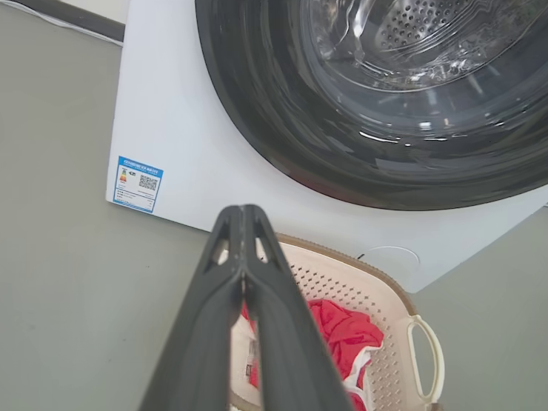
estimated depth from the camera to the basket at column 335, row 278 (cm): 61.0
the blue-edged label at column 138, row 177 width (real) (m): 0.067
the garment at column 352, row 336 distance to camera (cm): 54.2
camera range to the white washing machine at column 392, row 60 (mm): 451
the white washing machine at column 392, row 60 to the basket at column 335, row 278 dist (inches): 13.8
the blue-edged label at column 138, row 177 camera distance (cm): 57.1
